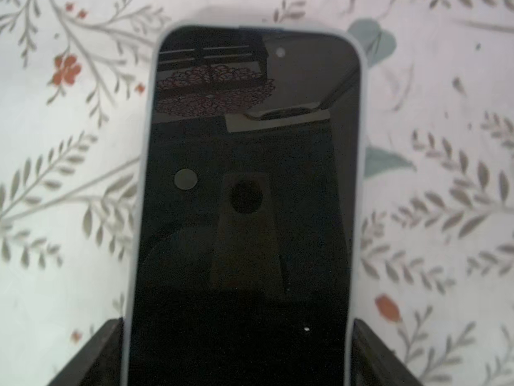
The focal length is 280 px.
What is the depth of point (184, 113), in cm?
10.4
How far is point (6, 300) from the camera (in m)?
0.110
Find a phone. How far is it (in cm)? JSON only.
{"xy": [237, 341], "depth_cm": 9.7}
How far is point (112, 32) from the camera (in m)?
0.116
